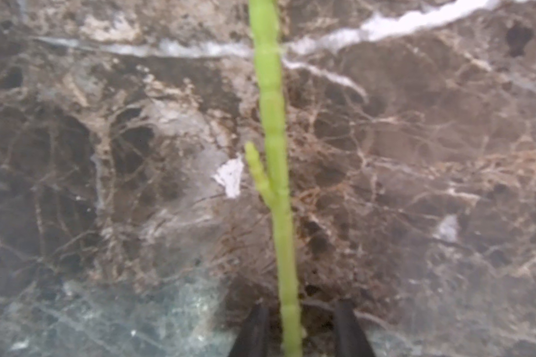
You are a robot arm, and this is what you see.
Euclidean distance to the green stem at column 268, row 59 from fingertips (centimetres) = 7
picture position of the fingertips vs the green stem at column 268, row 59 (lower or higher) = lower
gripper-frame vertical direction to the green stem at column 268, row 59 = up
